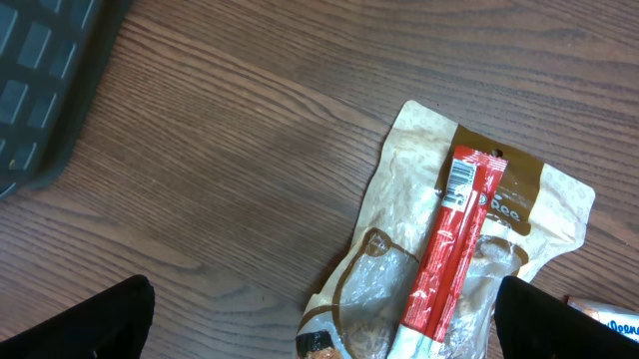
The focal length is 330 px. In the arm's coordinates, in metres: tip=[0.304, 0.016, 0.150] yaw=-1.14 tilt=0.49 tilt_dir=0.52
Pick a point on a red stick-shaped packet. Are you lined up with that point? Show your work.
Red stick-shaped packet: at (477, 169)
Going straight down, the gripper lands at: (328, 230)
Error right in the picture ≈ 0.099 m
Error up in the picture ≈ 0.047 m
Picture right, in the arm's axes = (cos(yaw), sin(yaw)) = (cos(-1.14), sin(-1.14)) = (0.418, -0.909)
Picture up, in the arm's axes = (-sin(yaw), cos(yaw)) = (0.909, 0.418)
Move = error right × picture right + error up × picture up = 0.099 × (0.418, -0.909) + 0.047 × (0.909, 0.418) = (0.084, -0.070) m
Goal = tip + move = (0.304, 0.016) + (0.084, -0.070) = (0.388, -0.054) m
Length of the move = √(0.084² + (-0.070)²) = 0.109 m
Lined up (within 0.02 m)? 0.109 ≥ 0.02, so no
